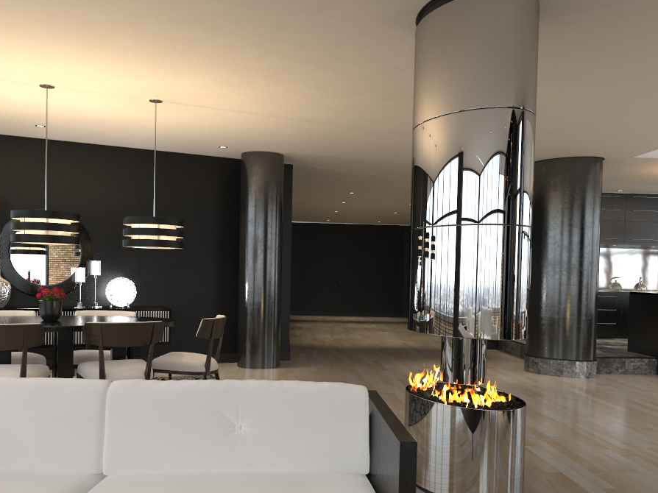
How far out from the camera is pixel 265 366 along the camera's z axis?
812 cm

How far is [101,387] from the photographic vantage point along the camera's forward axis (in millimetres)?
2332

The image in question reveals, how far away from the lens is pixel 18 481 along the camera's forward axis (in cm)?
209

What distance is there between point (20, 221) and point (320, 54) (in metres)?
2.74

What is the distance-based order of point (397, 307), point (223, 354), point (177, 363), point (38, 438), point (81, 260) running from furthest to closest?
point (397, 307)
point (223, 354)
point (81, 260)
point (177, 363)
point (38, 438)

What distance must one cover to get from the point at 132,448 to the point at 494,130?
230cm

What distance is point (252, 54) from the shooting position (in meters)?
4.66

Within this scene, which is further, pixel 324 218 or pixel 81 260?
pixel 324 218

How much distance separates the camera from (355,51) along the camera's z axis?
15.0 feet

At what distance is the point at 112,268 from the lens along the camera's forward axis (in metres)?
8.02

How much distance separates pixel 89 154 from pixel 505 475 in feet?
21.1

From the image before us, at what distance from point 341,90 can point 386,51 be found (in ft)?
3.28

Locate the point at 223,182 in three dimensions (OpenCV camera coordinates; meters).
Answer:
(-1.40, -0.84, 8.68)

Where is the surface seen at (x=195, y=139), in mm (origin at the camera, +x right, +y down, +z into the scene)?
(-1541, -1229, 7596)

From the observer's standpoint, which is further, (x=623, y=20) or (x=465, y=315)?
(x=623, y=20)

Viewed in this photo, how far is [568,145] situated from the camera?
7483 mm

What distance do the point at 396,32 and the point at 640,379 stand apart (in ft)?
19.6

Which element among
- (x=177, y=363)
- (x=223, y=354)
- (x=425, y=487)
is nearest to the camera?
(x=425, y=487)

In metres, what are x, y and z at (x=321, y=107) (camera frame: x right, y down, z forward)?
(-0.07, -1.26, 6.06)

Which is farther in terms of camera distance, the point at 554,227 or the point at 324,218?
the point at 324,218

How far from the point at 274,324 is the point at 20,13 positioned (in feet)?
16.3

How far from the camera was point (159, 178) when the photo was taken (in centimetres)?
831

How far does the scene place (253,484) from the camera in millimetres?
2099
